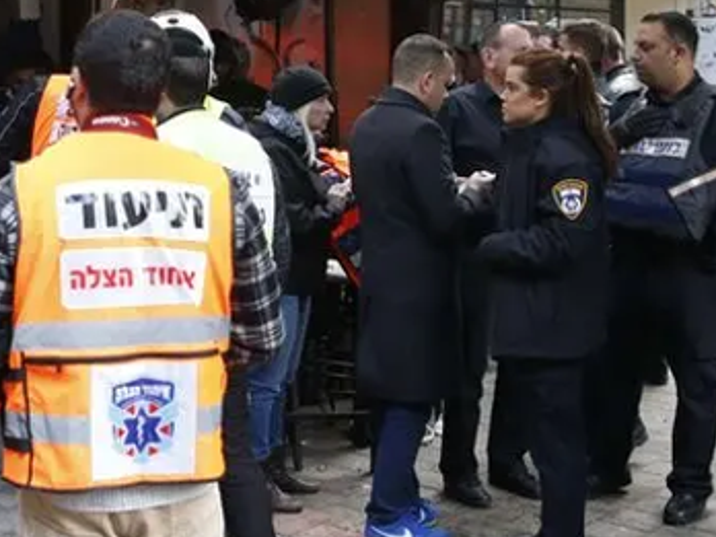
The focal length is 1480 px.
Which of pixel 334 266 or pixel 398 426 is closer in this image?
pixel 398 426

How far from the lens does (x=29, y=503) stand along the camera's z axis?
3.12 metres

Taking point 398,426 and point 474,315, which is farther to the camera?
point 474,315

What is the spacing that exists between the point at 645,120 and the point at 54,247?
3.88m

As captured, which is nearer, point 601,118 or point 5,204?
point 5,204

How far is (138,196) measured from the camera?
3.05 metres

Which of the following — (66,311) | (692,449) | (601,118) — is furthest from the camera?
(692,449)

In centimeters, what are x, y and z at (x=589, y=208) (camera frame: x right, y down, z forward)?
(77, -20, 524)

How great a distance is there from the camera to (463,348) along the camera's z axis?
252 inches

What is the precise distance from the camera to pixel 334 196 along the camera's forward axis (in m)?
6.56

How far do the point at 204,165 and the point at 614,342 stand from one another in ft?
11.9

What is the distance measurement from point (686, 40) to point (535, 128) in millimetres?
1229

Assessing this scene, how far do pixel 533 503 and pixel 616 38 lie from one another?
2401 mm

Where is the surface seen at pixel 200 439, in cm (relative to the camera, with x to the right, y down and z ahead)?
(-33, 36, 311)

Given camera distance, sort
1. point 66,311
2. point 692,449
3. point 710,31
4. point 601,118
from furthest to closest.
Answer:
1. point 710,31
2. point 692,449
3. point 601,118
4. point 66,311

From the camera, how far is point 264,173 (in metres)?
4.77

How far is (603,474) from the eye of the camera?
668cm

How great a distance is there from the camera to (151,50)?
3168 millimetres

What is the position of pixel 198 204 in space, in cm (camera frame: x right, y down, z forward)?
(-34, -14, 313)

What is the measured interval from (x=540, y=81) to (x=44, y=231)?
8.74ft

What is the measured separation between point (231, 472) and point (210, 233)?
67.6 inches

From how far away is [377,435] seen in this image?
227 inches

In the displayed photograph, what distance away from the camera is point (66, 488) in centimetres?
296
